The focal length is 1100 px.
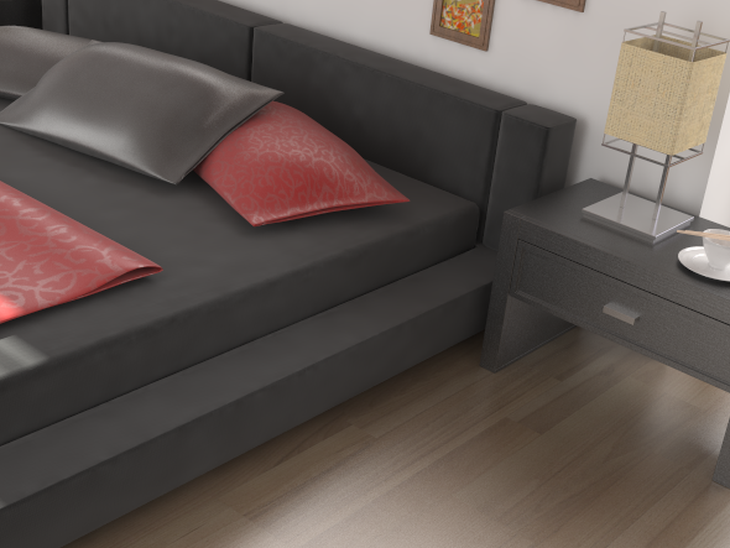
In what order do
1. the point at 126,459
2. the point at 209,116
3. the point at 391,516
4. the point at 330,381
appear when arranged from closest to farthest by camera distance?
1. the point at 126,459
2. the point at 391,516
3. the point at 330,381
4. the point at 209,116

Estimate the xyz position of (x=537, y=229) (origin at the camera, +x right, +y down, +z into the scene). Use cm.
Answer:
(40, -10, 252)

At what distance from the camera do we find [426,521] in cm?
217

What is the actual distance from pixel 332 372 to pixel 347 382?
0.22 feet

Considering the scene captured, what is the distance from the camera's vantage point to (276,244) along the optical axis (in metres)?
2.56

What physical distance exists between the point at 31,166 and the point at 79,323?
85cm

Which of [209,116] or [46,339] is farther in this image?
[209,116]

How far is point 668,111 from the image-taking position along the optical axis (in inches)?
93.7

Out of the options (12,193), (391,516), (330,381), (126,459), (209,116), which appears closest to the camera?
(126,459)

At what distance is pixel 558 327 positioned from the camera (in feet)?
9.56

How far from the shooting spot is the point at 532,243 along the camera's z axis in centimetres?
254

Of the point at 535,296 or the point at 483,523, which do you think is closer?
the point at 483,523

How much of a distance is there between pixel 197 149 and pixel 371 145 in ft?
1.82

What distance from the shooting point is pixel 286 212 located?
2626mm

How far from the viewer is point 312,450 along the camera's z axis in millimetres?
2360

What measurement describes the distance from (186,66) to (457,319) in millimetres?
995

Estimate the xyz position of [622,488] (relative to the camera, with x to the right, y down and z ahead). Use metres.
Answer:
(0.56, 0.46, 2.33)

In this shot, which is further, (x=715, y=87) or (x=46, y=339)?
(x=715, y=87)

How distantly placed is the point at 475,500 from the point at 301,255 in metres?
0.69

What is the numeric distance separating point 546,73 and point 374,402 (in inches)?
40.1

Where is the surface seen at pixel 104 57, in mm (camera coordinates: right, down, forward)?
(-700, -583, 3040)

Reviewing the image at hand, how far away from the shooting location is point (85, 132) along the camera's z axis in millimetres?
2907

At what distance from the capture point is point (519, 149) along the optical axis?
2809mm
